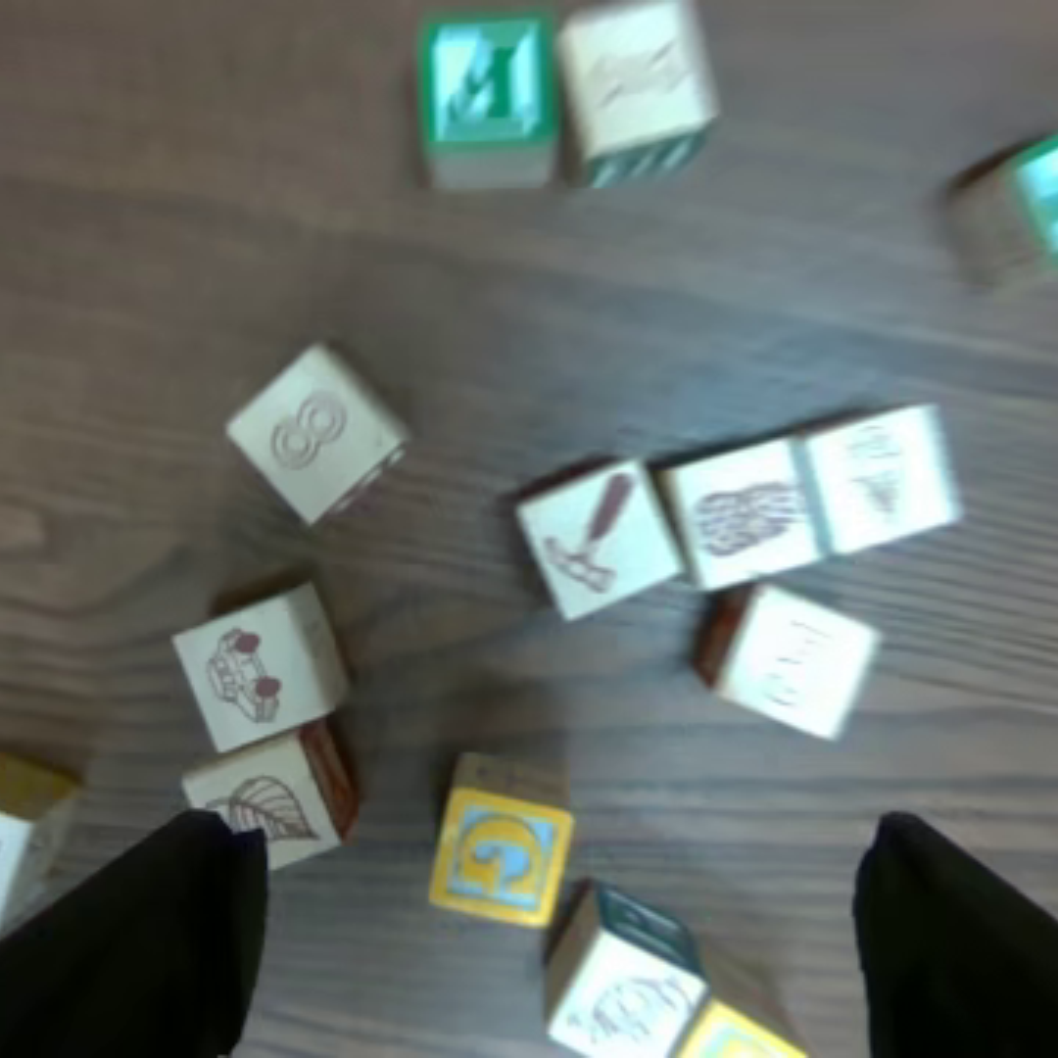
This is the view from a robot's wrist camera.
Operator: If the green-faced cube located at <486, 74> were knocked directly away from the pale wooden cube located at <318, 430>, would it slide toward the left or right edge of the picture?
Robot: right
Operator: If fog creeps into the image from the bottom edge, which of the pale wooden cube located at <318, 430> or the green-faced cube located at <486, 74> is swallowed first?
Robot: the pale wooden cube
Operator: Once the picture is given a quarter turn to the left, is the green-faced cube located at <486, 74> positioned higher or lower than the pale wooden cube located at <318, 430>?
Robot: higher
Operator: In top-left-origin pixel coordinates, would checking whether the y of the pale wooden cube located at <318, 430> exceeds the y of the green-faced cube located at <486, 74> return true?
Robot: yes
